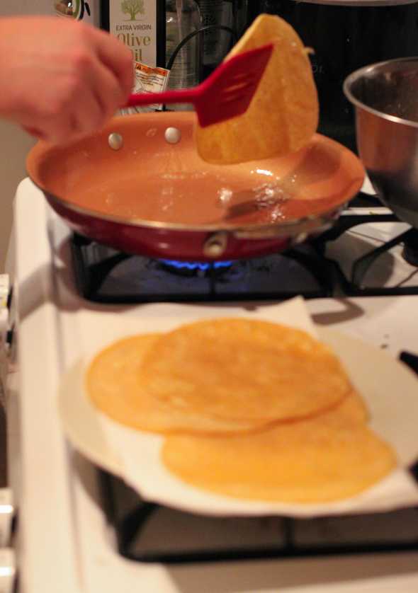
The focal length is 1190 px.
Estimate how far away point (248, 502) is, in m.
0.715
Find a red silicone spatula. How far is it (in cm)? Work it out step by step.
Position in the image: (218, 88)
Edges: (127, 106), (263, 71)
Apparent size = √((263 − 127)² + (106 − 71)²) = 140 px
Physical size ≈ 11.7 cm
Distance from the camera = focal length × physical size / apparent size = 1190 × 11.7 / 140 = 99.5 cm
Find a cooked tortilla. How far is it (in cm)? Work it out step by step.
Position in the image: (287, 458)
Edges: (168, 467), (393, 452)
Apparent size = √((393 − 168)² + (467 − 452)²) = 225 px
Physical size ≈ 14.0 cm
Distance from the camera = focal length × physical size / apparent size = 1190 × 14.0 / 225 = 74.0 cm
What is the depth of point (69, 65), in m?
0.870
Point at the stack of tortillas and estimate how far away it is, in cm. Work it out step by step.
Position in the image: (244, 409)
Edges: (93, 360), (394, 460)
Apparent size = √((394 − 93)² + (460 − 360)²) = 317 px
Physical size ≈ 20.6 cm
Distance from the camera = focal length × physical size / apparent size = 1190 × 20.6 / 317 = 77.3 cm
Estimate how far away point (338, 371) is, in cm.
81.2
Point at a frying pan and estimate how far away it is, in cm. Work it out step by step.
Position in the image: (190, 191)
Edges: (32, 180), (352, 197)
Apparent size = √((352 − 32)² + (197 − 180)²) = 320 px
Physical size ≈ 28.7 cm
Distance from the camera = focal length × physical size / apparent size = 1190 × 28.7 / 320 = 106.7 cm
